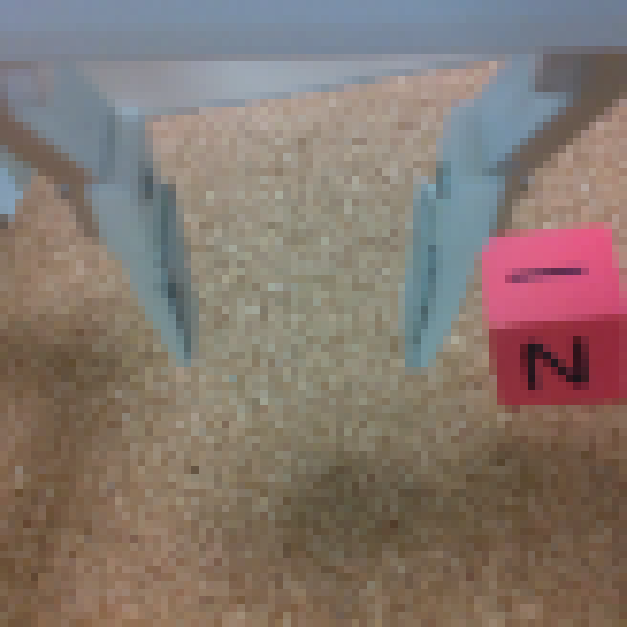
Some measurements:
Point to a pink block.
column 554, row 317
